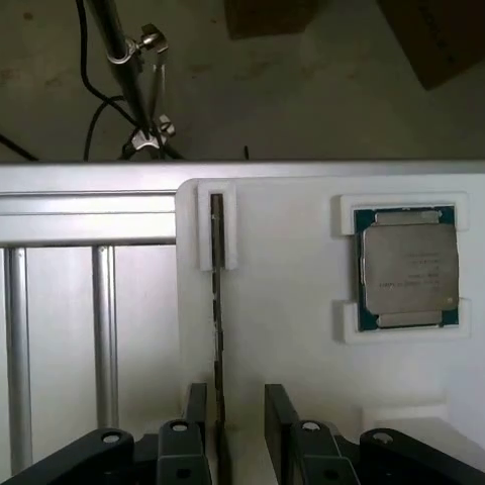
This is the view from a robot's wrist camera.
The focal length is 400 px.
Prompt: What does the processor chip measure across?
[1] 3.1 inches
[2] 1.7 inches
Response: 2

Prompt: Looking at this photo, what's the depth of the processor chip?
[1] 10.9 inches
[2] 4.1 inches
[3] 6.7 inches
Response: 3

